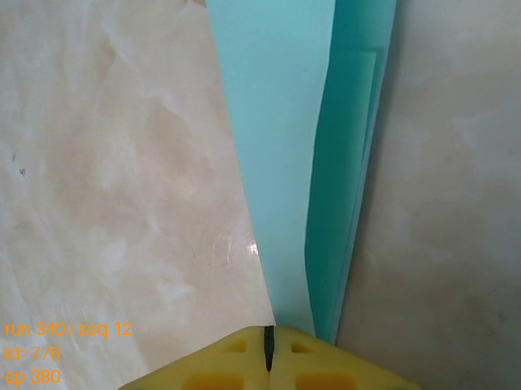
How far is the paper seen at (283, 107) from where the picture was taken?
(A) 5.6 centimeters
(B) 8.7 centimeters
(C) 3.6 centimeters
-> B
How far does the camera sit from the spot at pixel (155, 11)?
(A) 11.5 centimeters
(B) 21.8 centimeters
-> A
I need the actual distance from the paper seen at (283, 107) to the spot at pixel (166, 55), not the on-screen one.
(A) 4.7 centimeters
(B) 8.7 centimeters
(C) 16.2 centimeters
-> A
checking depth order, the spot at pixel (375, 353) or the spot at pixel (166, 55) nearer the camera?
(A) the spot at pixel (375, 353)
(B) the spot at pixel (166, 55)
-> A
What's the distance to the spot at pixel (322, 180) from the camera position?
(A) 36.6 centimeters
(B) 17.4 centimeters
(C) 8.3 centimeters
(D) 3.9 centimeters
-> C
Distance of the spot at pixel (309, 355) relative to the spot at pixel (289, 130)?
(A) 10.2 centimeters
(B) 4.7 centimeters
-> B
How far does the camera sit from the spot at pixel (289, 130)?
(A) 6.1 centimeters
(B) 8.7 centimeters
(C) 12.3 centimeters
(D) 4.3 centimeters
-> B
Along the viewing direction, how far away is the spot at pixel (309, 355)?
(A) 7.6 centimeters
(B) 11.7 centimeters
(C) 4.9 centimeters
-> A
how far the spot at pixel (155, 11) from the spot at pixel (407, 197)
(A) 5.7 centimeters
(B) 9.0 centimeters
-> B
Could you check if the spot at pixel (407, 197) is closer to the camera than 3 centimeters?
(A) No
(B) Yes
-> A
